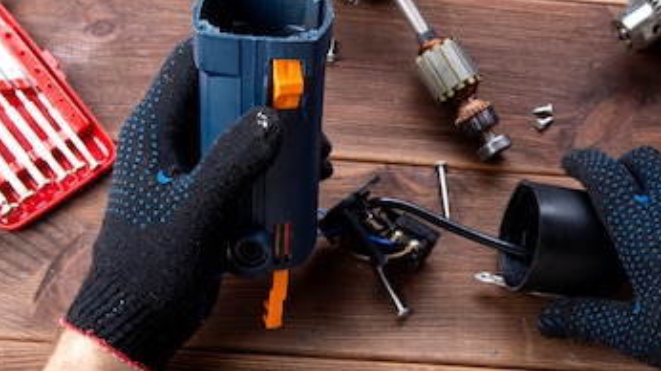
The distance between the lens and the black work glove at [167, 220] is 646 mm.
